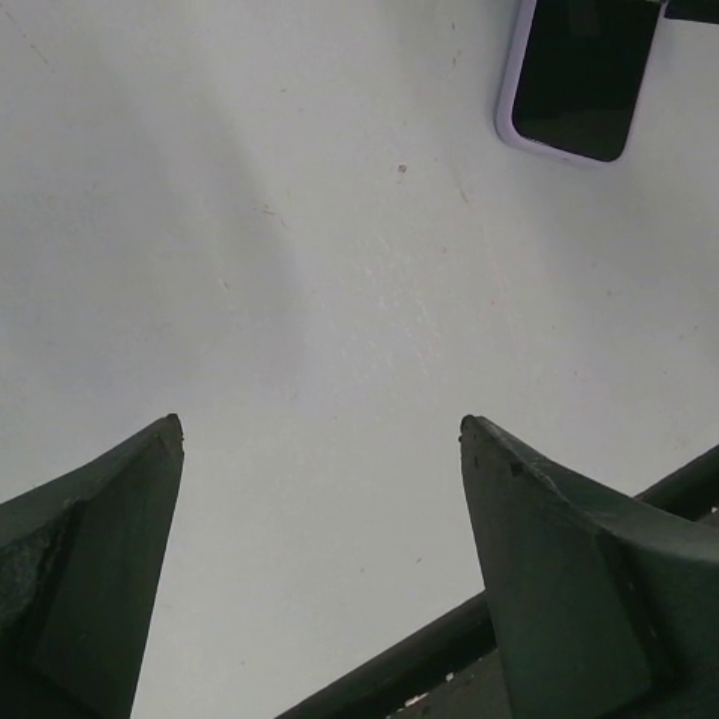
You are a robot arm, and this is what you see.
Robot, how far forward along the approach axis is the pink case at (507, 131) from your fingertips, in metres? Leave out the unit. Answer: 0.194
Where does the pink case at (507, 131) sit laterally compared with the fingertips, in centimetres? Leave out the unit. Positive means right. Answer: 9.3
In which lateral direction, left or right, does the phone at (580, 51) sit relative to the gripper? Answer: right
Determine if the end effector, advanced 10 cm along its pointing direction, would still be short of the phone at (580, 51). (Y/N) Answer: Y
